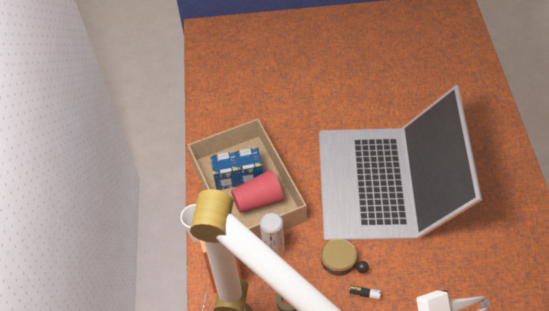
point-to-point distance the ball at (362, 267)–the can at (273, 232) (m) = 0.23
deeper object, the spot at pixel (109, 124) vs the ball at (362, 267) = spot at pixel (109, 124)
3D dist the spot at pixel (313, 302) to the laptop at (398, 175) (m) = 0.69
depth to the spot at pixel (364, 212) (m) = 1.72
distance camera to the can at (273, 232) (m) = 1.57
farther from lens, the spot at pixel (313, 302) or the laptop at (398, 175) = laptop at (398, 175)
